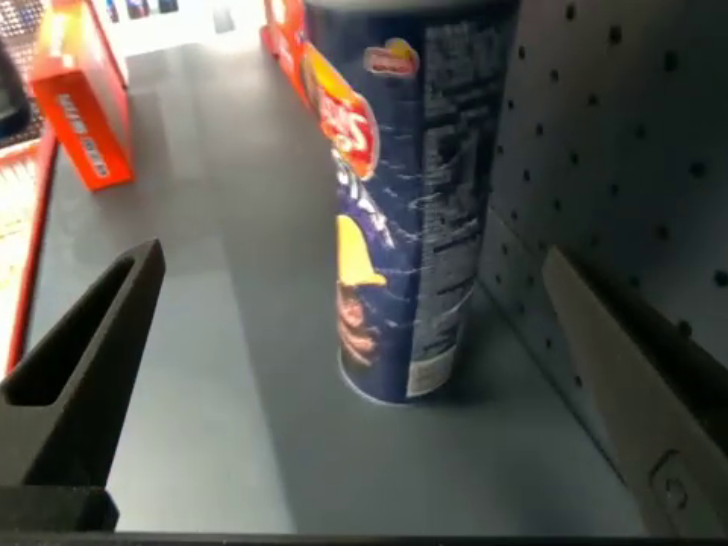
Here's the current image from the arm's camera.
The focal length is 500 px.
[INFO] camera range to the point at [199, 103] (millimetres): 535
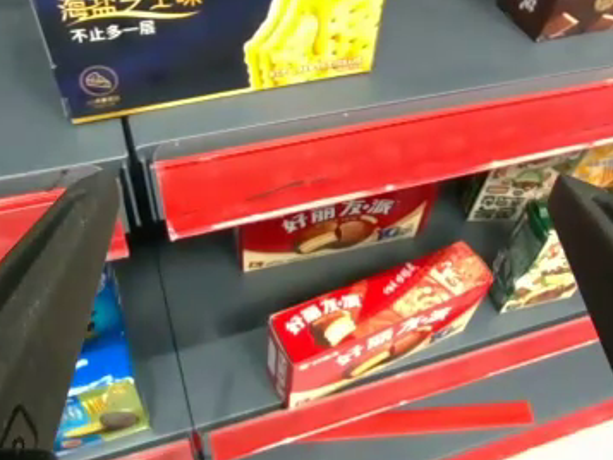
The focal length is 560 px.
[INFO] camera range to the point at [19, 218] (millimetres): 260
